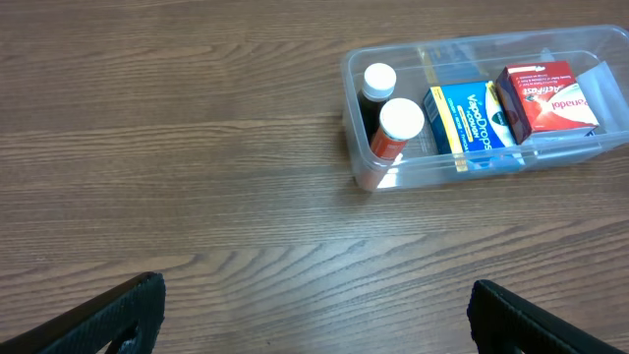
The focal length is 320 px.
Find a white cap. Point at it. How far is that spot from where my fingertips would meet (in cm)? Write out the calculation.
Where the fingertips would meet: pixel (312, 291), depth ≈ 9.5 cm
White cap: pixel (403, 119), depth ≈ 24.6 cm
Forward = object depth - fingertip depth = 24.6 - 9.5 = 15.1 cm
Right of the fingertips ≈ 6.8 cm
Down from the fingertips ≈ -7.9 cm
Straight-line distance = √(forward² + right² + down²) = √(15.1² + 6.8² + (-7.9)²) = 18.3 cm
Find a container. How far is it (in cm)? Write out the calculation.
Position in the image: (466, 59)
Edge pixels: (481, 36), (496, 174)
Apparent span = √((496 - 481)² + (174 - 36)²) = 139 px
Actual span ≈ 15.1 cm
Distance from the camera = focal length · actual span / apparent span = 320 · 15.1 / 139 = 34.8 cm
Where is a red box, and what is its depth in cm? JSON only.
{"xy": [548, 113], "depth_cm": 33.3}
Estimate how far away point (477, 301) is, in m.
0.092
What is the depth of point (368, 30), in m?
0.461
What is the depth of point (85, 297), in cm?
31.9
